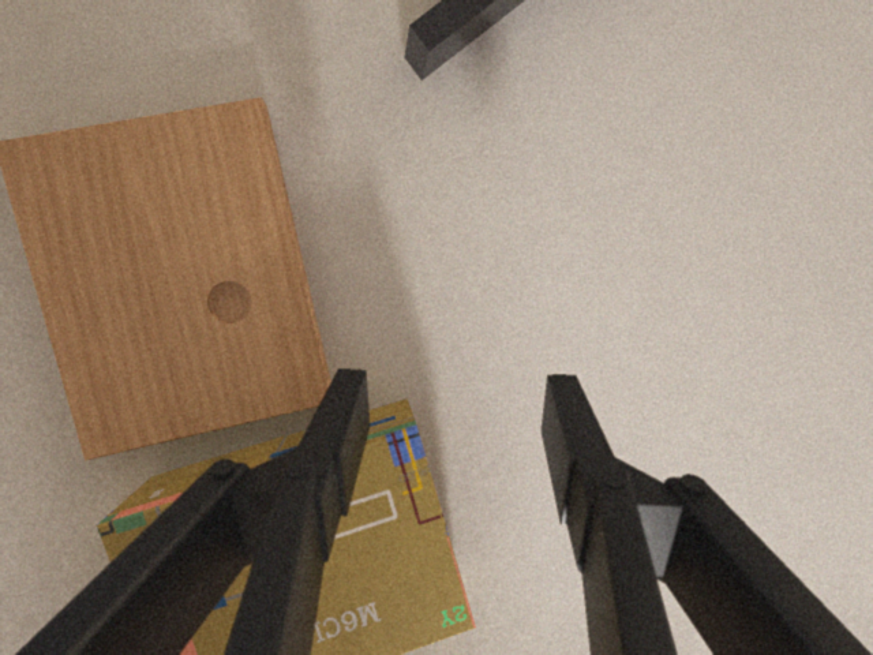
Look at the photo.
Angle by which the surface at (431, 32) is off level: 0°
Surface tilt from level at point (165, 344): 0°
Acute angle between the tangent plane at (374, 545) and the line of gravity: 90°
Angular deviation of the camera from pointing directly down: 9°
